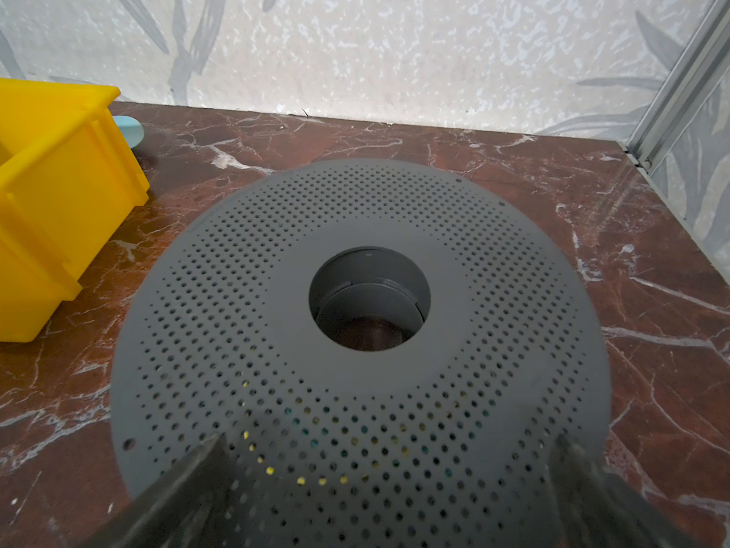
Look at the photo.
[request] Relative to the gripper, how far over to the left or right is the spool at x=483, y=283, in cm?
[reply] right: 4.8 cm
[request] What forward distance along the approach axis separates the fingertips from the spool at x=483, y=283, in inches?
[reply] roughly 2.7 in
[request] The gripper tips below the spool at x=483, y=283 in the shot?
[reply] yes
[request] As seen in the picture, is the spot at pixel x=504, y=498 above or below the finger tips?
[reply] below
